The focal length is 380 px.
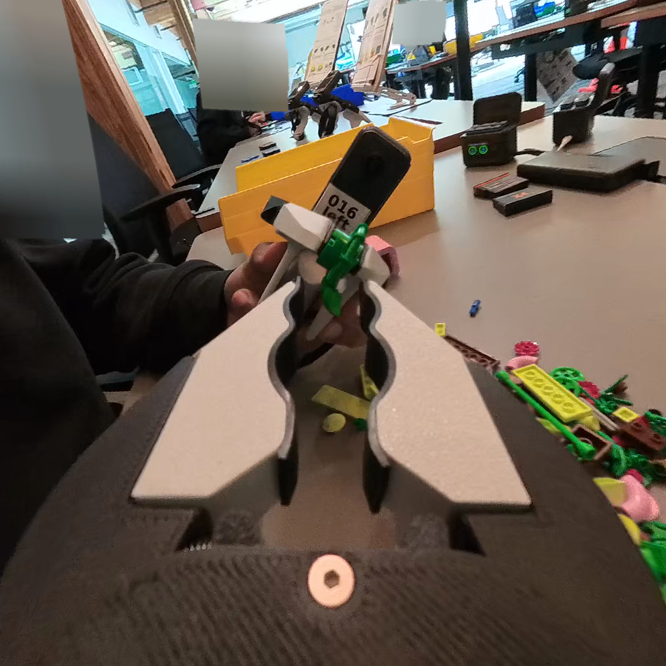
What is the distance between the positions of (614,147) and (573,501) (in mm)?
636

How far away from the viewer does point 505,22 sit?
15.345 ft

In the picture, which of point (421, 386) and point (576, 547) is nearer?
point (576, 547)

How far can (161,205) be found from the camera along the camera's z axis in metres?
1.060

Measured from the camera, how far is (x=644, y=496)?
6.49 inches

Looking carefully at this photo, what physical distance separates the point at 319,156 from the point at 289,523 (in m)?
0.587

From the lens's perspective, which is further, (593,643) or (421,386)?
(421,386)

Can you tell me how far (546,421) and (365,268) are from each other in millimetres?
129

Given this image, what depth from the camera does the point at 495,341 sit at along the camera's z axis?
27.9 cm

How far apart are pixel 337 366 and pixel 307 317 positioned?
102 millimetres

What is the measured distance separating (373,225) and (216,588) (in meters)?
0.505

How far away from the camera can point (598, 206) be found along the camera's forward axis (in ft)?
1.294

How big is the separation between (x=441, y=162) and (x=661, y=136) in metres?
0.308

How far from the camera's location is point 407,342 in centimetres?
10.0

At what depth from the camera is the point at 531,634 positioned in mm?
47

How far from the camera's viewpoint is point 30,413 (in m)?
0.279

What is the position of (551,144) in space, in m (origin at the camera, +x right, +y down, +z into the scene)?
(0.354, -0.306, 0.603)

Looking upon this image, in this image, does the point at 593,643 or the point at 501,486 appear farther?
the point at 501,486

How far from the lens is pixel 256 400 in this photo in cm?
8.3

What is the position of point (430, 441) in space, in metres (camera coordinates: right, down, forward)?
(0.019, 0.021, 0.074)

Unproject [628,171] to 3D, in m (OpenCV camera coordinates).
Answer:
(0.322, -0.176, 0.406)
